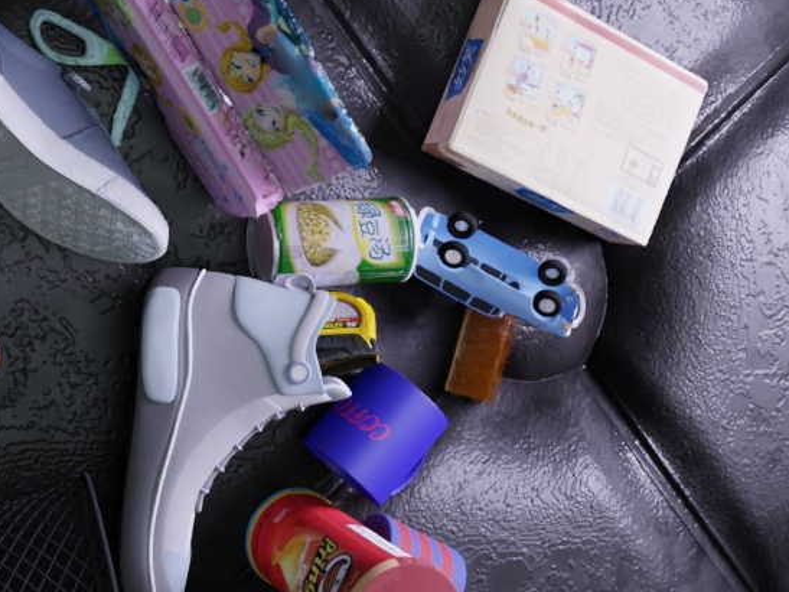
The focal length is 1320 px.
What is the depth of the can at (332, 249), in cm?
102.0
